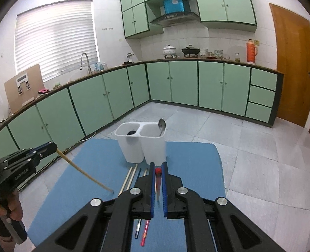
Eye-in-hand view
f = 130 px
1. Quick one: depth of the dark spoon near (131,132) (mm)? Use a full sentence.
The depth of the dark spoon near (131,132) is 360 mm.
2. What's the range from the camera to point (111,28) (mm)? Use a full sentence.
Point (111,28) lies at roughly 1820 mm from the camera.
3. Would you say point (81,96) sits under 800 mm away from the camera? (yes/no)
No.
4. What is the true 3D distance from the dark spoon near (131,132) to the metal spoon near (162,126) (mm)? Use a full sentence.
As the crow flies, the dark spoon near (131,132) to the metal spoon near (162,126) is 90 mm.
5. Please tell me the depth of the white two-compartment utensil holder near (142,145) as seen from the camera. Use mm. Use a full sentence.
The camera sees the white two-compartment utensil holder near (142,145) at a depth of 369 mm.
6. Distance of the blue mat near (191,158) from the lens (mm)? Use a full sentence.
The camera is separated from the blue mat near (191,158) by 416 mm.
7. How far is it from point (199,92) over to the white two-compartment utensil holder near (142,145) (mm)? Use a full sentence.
The real-world distance between point (199,92) and the white two-compartment utensil holder near (142,145) is approximately 1656 mm.
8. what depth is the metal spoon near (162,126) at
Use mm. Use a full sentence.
The metal spoon near (162,126) lies at roughly 376 mm from the camera.
